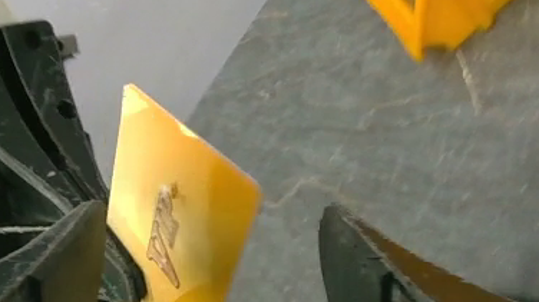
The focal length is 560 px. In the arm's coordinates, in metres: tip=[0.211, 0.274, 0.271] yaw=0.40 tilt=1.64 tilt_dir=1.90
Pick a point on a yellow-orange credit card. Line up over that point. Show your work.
Yellow-orange credit card: at (184, 208)
Going straight down, the gripper lands at: (210, 215)
Gap right in the image: about -0.005 m
Gap up in the image: about 0.003 m
Image right, in the arm's axes = (cos(yaw), sin(yaw)) = (cos(0.40), sin(0.40)) = (0.921, 0.389)
Image up, in the arm's axes = (-sin(yaw), cos(yaw)) = (-0.389, 0.921)
Move = gap right * image right + gap up * image up = -0.005 * (0.921, 0.389) + 0.003 * (-0.389, 0.921) = (-0.006, 0.001) m
Goal = tip + move = (0.211, 0.274) + (-0.006, 0.001) = (0.205, 0.275) m
Length of the move = sqrt((-0.006)^2 + 0.001^2) = 0.006 m
Lined up already (within 0.02 m)? 0.006 < 0.02, so yes
